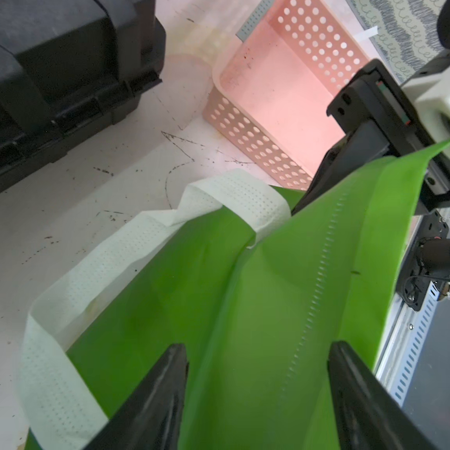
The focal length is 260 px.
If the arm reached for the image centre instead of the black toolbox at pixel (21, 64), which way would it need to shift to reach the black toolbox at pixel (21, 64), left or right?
Left.

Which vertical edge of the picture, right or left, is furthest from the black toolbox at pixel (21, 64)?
Right.

